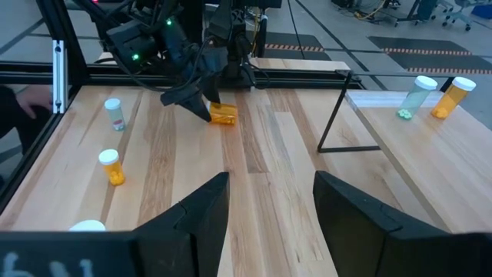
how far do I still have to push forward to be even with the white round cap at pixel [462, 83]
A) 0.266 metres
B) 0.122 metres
A
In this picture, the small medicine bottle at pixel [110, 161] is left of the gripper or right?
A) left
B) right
A
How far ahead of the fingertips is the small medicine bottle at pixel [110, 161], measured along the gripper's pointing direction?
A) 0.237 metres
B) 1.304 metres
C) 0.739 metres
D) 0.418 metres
A
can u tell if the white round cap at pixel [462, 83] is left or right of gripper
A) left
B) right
B
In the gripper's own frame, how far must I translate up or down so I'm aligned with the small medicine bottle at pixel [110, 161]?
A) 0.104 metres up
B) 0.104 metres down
B
